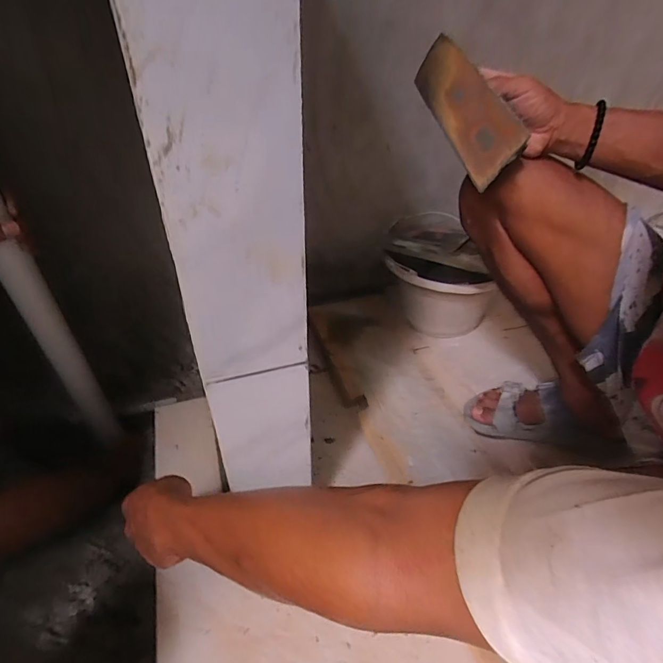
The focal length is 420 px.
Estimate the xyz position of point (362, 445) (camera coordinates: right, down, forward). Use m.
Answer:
(0.050, 0.183, 0.668)

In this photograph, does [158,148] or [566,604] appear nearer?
[566,604]

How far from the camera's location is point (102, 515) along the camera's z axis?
63.2 cm

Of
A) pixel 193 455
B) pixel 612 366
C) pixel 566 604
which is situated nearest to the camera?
pixel 566 604

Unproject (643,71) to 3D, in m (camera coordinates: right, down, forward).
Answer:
(0.660, -0.552, 0.880)

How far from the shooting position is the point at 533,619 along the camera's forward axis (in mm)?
163

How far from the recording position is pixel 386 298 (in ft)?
3.315

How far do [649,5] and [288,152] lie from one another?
993 millimetres

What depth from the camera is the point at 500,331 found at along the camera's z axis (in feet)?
3.005

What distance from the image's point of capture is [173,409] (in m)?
0.720

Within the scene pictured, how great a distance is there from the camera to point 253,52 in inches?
9.63

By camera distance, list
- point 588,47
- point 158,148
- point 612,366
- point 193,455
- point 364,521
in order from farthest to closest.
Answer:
point 588,47
point 193,455
point 612,366
point 158,148
point 364,521

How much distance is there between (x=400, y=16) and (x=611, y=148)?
18.33 inches

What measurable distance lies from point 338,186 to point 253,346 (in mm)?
590

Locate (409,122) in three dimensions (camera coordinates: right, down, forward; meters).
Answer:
(0.158, -0.422, 0.838)

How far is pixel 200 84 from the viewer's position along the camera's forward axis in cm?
24.4

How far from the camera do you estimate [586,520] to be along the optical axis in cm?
16.3

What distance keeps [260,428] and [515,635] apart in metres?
0.311

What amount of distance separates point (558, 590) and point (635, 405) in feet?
1.377

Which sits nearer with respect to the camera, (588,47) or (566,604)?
(566,604)

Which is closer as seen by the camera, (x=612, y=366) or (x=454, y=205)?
(x=612, y=366)

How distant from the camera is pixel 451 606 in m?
0.187

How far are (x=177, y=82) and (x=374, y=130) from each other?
0.664 m
